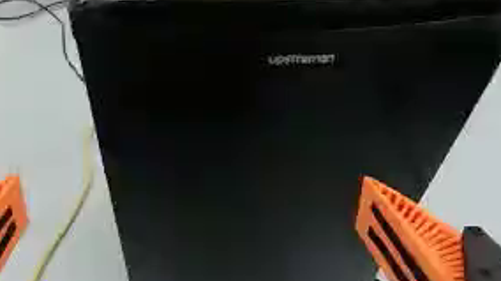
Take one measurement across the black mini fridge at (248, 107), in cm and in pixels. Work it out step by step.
Actual span ~ 46.0 cm
Edge pixels: (91, 111), (477, 102)
Apparent span = sqrt((477 - 91)**2 + (111 - 102)**2) = 386 px
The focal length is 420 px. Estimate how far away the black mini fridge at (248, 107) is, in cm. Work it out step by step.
Depth = focal length * actual span / apparent span = 420 * 46.0 / 386 = 50.1 cm
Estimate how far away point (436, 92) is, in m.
0.491
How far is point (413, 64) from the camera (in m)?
0.462
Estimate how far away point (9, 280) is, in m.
1.018
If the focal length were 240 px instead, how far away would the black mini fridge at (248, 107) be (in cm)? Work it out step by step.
Depth = focal length * actual span / apparent span = 240 * 46.0 / 386 = 28.6 cm
